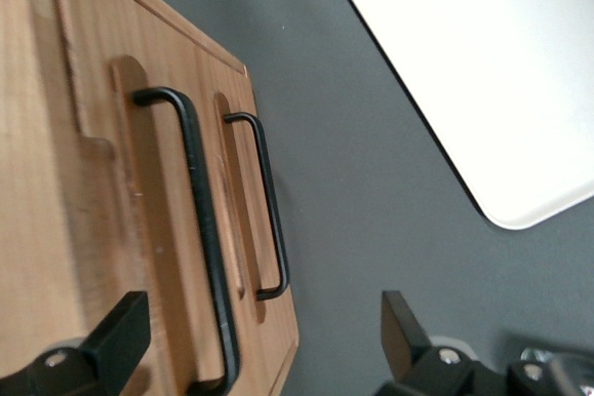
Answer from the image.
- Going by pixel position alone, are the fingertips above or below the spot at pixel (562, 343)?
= above
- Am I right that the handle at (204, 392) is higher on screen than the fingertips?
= no
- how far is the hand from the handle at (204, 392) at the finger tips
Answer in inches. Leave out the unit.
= 3.2
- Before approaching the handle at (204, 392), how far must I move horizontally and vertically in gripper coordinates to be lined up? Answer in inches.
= 1.2 left, 2.7 down
